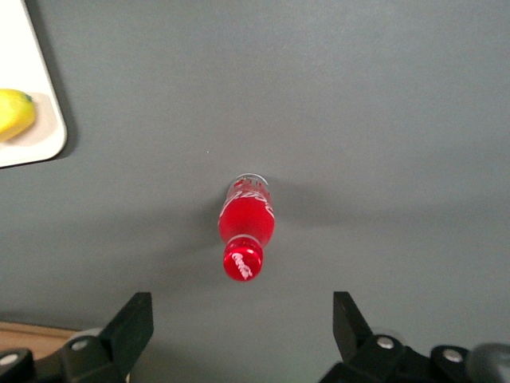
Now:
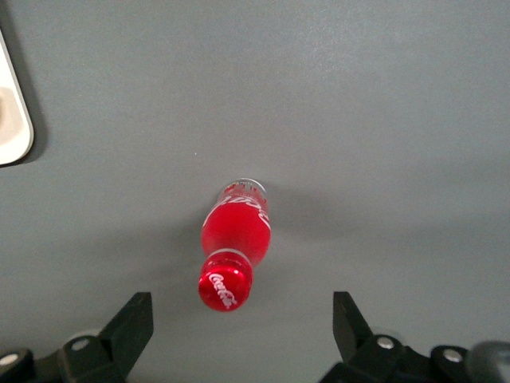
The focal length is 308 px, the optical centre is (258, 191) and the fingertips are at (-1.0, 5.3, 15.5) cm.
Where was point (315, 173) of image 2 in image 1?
[312, 169]
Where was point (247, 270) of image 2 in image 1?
[259, 251]
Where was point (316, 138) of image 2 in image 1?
[313, 139]
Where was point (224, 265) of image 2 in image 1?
[242, 247]
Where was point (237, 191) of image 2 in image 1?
[245, 186]
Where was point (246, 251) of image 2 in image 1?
[258, 237]
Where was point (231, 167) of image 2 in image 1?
[238, 163]
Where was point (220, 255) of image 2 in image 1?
[239, 239]
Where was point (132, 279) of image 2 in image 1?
[150, 258]
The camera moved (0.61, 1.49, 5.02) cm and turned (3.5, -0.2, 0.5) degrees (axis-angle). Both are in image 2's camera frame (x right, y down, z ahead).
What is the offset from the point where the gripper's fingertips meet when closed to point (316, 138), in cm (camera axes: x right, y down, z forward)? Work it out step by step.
In image 1: (313, 139)
Lens distortion: small
Corrected for the turn = (313, 139) rotated by (-3.5, 0.2, -0.5) degrees = (313, 158)
Disparity in y = 158 - 138 = 20 px
Pixels from centre = 158 - 191 = -33 px
Depth = (focal length × move down - pixels from centre × move ahead) / disparity = (308 × 1.49 - (-33) × 5.02) / 20 = (458.92 - (-165.66)) / 20 = 624.58 / 20 = 31.2 cm
Right of the camera = (x - centre x) × depth / focal length = (316 - 258) × 31.2 / 308 = 5.9 cm
Down from the camera = (y - centre y) × depth / focal length = (138 - 191) × 31.2 / 308 = -5.4 cm
From the fingertips = (right, down, depth) - fingertips = (5.9, -5.4, 31.2) - (-1.0, 5.3, 15.5) = (6.9, -10.7, 15.7) cm
Is that point where the fingertips would close? no
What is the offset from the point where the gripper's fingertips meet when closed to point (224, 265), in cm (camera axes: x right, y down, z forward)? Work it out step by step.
In image 1: (242, 247)
Lens distortion: small
Corrected for the turn = (242, 247) rotated by (-3.5, 0.2, -0.5) degrees = (243, 267)
Disparity in x = 243 - 224 = 19 px
Pixels from centre = 243 - 258 = -15 px
Depth = (focal length × move right - pixels from centre × move ahead) / disparity = (308 × 0.61 - (-15) × 5.02) / 19 = (187.88 - (-75.3)) / 19 = 263.18 / 19 = 13.9 cm
Right of the camera = (x - centre x) × depth / focal length = (224 - 258) × 13.9 / 308 = -1.5 cm
Down from the camera = (y - centre y) × depth / focal length = (265 - 191) × 13.9 / 308 = 3.3 cm
From the fingertips = (right, down, depth) - fingertips = (-1.5, 3.3, 13.9) - (-1.0, 5.3, 15.5) = (-0.5, -2.0, -1.6) cm
Is that point where the fingertips would close? no
